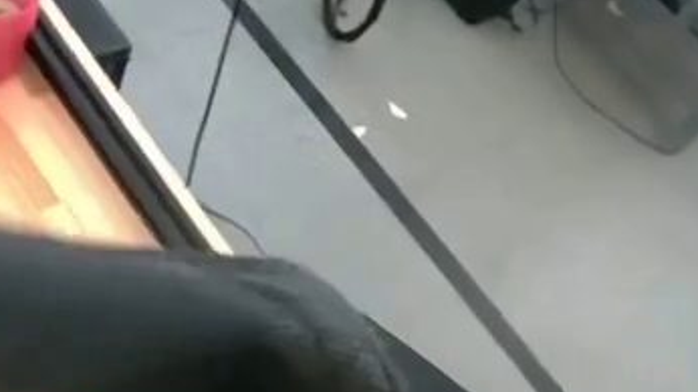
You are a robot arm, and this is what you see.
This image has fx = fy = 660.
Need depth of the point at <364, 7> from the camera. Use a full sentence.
The camera sees the point at <364, 7> at a depth of 2.022 metres.

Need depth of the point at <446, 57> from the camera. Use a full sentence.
The camera sees the point at <446, 57> at a depth of 2.204 metres.

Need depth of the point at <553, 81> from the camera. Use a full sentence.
The camera sees the point at <553, 81> at a depth of 2.406 metres.

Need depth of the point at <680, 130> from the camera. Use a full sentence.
The camera sees the point at <680, 130> at a depth of 2.525 metres.

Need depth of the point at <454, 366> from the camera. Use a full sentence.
The camera sees the point at <454, 366> at a depth of 1.562 metres.

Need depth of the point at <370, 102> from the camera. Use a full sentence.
The camera sees the point at <370, 102> at a depth of 1.917 metres.

